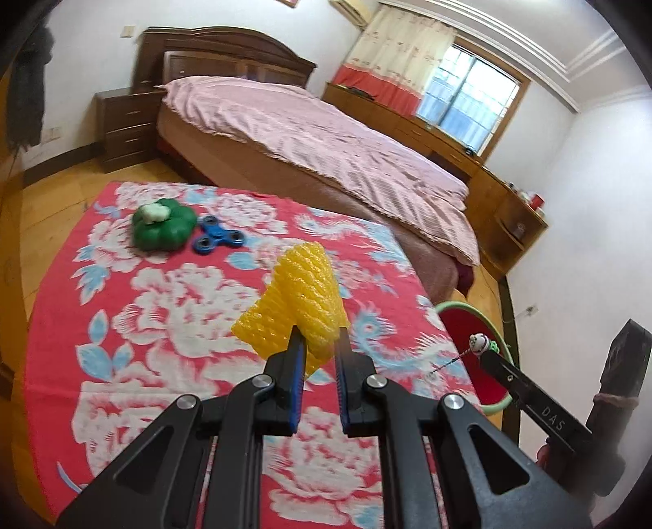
Distance of point (317, 81) from the lens? [m] Roughly is fine.
Answer: 2.6m
Distance of point (507, 180) from the lens? [m] Roughly is fine.
Answer: 2.5m
Distance of point (520, 248) from the lens? [m] Roughly is fine.
Answer: 1.9m
Distance of point (521, 341) from the lens? [m] Roughly is fine.
Answer: 1.2m
Distance of point (412, 71) from the lens? [m] Roughly is fine.
Answer: 2.4m
